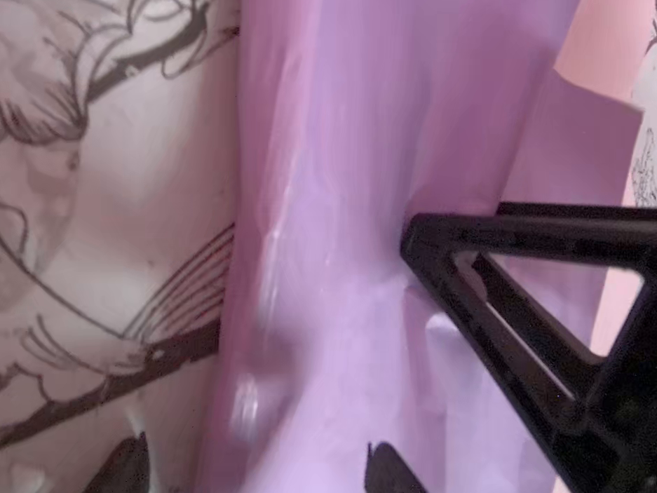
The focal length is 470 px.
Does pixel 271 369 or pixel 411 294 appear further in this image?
pixel 411 294

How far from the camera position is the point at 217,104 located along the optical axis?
0.331 ft

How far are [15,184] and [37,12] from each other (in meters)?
0.028

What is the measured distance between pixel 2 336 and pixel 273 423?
70 mm

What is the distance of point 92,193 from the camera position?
0.082 metres

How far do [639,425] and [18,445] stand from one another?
12.3cm

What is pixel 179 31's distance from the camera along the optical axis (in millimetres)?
92

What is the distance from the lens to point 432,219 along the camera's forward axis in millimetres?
145

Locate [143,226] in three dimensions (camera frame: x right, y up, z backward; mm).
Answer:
(-38, 4, -91)

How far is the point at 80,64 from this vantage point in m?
0.077

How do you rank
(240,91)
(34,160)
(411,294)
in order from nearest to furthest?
(34,160) → (240,91) → (411,294)

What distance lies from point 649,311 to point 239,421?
0.093 meters

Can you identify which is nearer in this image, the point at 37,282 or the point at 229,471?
the point at 37,282

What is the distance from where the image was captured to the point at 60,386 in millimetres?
82

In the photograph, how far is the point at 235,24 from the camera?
0.335 ft

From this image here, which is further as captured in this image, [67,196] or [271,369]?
[271,369]

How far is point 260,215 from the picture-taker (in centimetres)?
11.0

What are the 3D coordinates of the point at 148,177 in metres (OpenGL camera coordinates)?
(-0.037, 0.013, -0.090)

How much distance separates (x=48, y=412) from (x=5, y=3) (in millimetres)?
67

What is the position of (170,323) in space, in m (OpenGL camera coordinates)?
(-0.035, -0.015, -0.099)

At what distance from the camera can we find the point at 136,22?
0.277ft

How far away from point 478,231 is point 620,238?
3.2 centimetres

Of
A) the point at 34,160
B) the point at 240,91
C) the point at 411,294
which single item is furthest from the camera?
the point at 411,294
